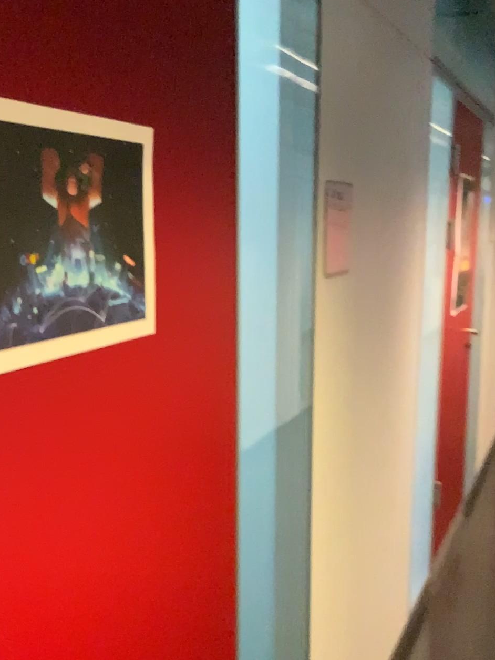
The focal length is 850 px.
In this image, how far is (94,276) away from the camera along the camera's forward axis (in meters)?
1.06

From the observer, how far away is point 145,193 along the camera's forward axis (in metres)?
1.14

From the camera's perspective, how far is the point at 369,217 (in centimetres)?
250

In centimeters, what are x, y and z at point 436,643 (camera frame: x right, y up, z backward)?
(73, -121, -321)

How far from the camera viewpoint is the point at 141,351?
3.87ft

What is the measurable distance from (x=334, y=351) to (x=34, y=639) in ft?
3.83

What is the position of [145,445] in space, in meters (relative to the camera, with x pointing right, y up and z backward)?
(-0.15, -0.17, -1.21)

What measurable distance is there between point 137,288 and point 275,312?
32.4 inches

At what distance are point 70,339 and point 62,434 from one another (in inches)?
4.5

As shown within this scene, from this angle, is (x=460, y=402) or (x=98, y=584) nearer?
(x=98, y=584)

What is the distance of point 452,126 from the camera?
3586 mm

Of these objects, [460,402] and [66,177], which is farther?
[460,402]

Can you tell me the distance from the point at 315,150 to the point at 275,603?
1.08m

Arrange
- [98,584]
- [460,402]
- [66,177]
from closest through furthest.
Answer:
[66,177] < [98,584] < [460,402]

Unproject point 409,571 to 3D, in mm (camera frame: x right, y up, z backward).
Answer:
(595, -890, -3066)

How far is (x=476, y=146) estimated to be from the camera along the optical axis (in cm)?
373

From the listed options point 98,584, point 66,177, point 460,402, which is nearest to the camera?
point 66,177

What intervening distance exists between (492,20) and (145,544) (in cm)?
457

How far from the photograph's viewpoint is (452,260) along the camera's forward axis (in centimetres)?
378

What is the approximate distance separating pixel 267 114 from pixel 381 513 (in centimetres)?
150

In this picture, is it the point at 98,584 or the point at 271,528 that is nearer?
the point at 98,584

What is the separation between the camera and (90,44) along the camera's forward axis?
103 cm

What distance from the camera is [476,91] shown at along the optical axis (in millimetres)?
4800
